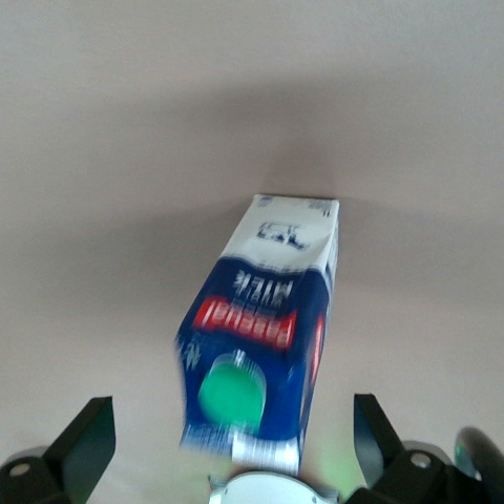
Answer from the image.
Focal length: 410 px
Q: how wide would u say the green cap is
A: 0.031 meters.
